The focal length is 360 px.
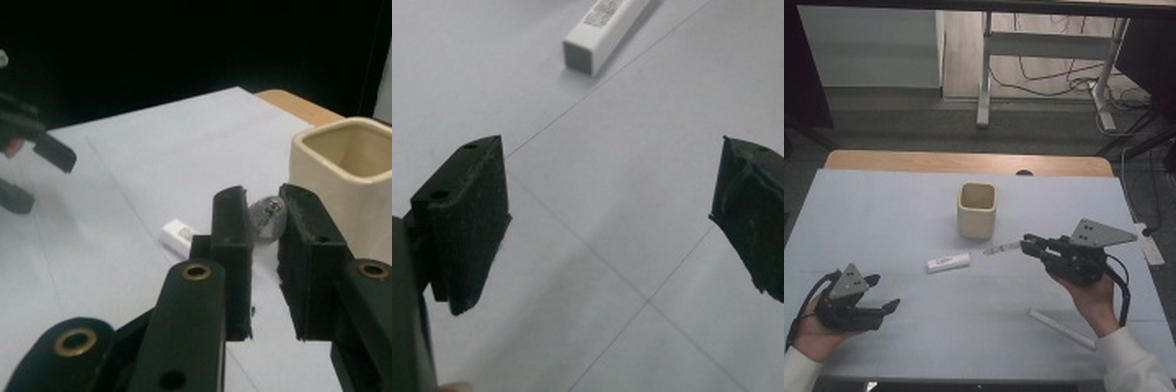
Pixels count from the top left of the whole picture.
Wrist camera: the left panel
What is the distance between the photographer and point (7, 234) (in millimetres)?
366

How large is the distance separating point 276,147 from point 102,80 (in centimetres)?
56.1

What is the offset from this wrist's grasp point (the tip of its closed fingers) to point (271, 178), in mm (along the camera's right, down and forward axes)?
(70, -27, 301)

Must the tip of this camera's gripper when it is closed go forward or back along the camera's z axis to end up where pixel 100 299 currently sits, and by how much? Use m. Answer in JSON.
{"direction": "forward", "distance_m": 0.179}

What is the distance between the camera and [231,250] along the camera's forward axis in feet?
0.253

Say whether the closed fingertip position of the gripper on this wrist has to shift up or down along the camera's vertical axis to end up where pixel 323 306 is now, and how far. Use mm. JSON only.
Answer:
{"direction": "down", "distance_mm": 18}

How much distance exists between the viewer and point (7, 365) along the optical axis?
25.2 centimetres

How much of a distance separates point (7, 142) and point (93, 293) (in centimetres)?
17.2

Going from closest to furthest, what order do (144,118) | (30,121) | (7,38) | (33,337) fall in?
(33,337)
(30,121)
(144,118)
(7,38)

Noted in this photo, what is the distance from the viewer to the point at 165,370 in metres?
0.048

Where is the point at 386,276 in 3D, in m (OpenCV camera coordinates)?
(0.038, 0.016, 0.067)

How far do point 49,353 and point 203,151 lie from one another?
431 millimetres

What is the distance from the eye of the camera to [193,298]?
0.064m

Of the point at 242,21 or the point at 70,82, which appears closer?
the point at 70,82

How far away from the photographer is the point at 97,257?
331 mm

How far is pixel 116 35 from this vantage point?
33.22 inches

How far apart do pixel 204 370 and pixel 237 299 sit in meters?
0.031

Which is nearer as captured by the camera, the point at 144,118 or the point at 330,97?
the point at 144,118

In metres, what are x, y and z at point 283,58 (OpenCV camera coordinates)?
(0.302, -0.475, 1.195)

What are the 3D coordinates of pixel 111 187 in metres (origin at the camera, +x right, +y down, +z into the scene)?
(-0.096, -0.010, 0.422)

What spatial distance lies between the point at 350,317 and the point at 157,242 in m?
0.282

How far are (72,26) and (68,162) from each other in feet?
1.848

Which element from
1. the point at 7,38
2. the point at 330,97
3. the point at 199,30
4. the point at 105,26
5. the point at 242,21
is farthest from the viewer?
the point at 330,97

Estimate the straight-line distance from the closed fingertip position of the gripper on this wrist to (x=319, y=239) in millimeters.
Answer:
35

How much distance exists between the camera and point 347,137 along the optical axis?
0.285 metres

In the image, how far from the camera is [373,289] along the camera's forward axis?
0.063 m

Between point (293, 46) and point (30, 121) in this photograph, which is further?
point (293, 46)
